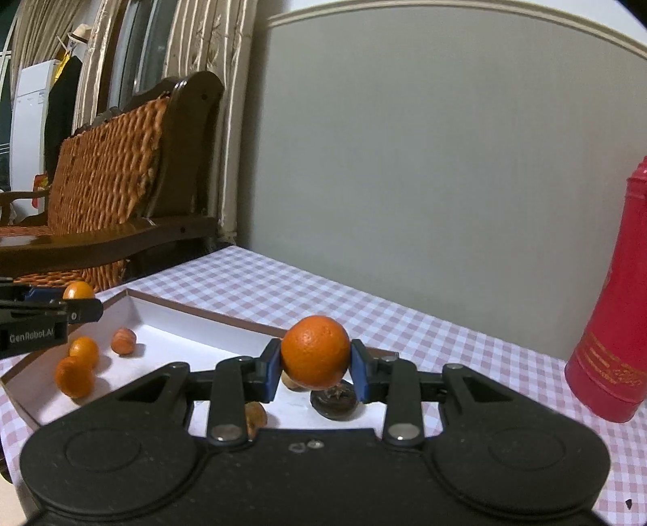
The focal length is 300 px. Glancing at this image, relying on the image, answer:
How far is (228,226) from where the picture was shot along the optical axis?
663mm

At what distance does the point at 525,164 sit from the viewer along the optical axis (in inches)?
13.77

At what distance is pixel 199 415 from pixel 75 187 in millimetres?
1185

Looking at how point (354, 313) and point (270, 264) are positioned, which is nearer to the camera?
point (354, 313)

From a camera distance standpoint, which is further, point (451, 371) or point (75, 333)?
point (75, 333)

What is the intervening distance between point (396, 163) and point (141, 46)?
1.896 meters

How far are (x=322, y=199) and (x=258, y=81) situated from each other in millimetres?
330

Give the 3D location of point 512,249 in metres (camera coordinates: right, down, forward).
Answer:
(0.299, -0.038, 0.395)

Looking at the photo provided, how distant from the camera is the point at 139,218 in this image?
545 mm

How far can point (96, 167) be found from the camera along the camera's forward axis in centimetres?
76.3

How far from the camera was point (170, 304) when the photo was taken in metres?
0.316

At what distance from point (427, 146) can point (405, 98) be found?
9.3 cm

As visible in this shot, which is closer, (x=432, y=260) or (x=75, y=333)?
(x=75, y=333)

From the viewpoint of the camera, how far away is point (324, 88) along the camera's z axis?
49.9cm

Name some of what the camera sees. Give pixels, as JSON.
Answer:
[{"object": "red thermos", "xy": [614, 336]}]

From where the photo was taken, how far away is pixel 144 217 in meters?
0.548

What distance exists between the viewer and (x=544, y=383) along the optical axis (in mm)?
295

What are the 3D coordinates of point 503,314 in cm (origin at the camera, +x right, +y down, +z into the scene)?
(30.1, 6.5, 42.4)
